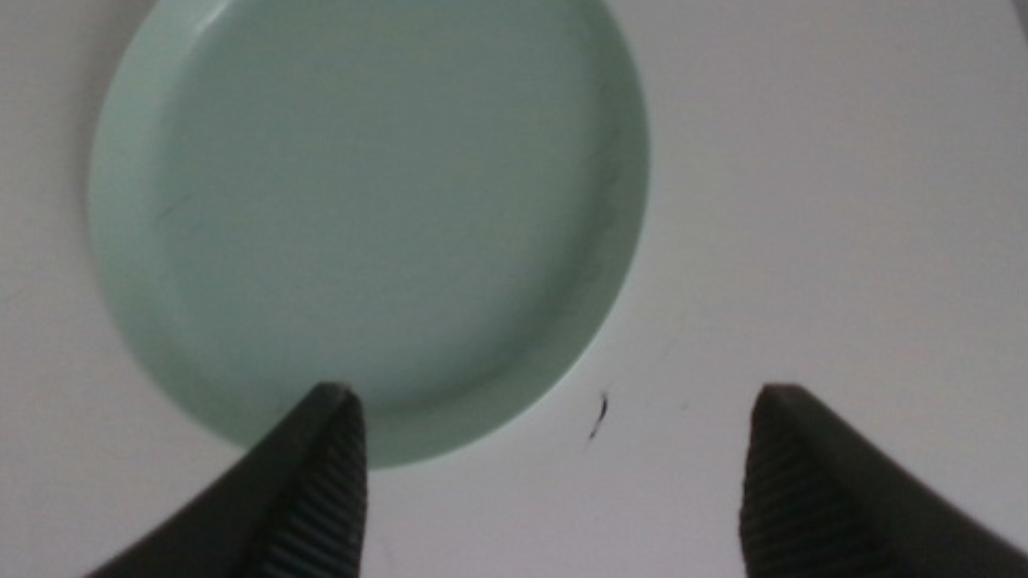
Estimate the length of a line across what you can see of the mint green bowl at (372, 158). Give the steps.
True span ~ 19.7 cm
Opposite edges: (96, 130), (640, 215)
Span in the image = sqrt((640 - 96)**2 + (215 - 130)**2) = 551 px
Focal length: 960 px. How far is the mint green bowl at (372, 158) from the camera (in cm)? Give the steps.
Distance = focal length * true span / span in the image = 960 * 19.7 / 551 = 34.3 cm
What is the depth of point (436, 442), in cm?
30.6
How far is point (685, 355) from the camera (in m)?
0.309
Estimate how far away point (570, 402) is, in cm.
31.4
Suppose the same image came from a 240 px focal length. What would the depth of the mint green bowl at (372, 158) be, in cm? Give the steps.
Distance = focal length * true span / span in the image = 240 * 19.7 / 551 = 8.6 cm
